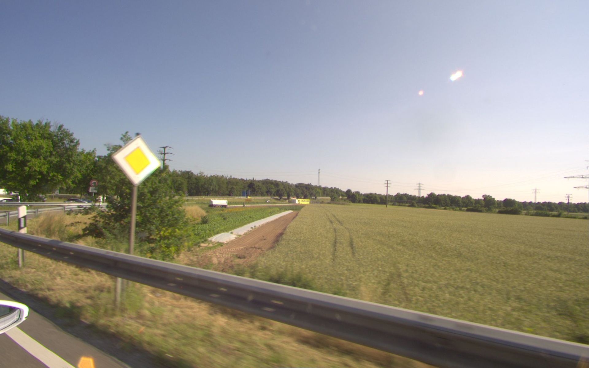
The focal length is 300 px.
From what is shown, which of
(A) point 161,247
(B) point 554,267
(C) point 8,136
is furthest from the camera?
(C) point 8,136

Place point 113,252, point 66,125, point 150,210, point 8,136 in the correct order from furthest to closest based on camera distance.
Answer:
point 66,125
point 8,136
point 150,210
point 113,252

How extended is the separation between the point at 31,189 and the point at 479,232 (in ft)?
180

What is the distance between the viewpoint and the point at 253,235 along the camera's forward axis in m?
34.8

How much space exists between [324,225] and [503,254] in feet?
66.8

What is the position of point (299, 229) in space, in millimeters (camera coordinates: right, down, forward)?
(527, 4037, 31736)

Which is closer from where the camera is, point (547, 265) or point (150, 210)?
point (150, 210)

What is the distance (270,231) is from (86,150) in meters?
25.1

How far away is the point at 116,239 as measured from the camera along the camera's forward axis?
456 inches

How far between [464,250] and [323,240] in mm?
10650

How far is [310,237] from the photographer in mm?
26523

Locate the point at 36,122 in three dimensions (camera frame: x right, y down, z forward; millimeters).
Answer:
(-29808, -7408, 34685)

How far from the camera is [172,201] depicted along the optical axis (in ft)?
42.9

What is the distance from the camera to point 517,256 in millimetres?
20723

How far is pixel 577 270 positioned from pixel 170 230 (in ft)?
69.7

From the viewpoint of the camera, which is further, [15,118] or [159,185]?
[15,118]

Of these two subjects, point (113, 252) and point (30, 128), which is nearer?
point (113, 252)

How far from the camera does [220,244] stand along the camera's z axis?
27594 mm

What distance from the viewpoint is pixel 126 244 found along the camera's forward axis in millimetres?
10067

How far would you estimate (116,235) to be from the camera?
12.2 m

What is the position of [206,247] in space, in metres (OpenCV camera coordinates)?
(-7.38, 4.68, 25.21)

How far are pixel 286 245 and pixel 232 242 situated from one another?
9204 mm

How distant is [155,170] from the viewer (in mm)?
5451
